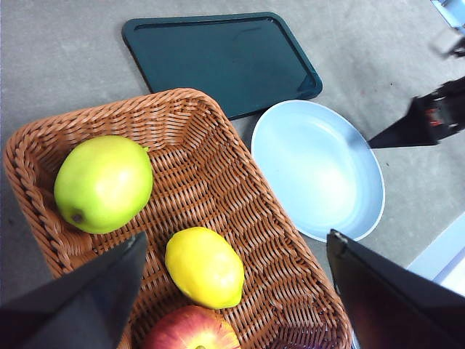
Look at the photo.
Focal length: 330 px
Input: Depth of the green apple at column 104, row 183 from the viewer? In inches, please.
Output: 9.8
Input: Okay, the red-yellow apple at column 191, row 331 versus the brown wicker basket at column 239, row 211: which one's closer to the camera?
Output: red-yellow apple
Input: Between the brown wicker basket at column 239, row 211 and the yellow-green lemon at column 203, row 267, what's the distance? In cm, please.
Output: 9.0
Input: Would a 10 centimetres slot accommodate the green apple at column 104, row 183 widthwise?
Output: Yes.
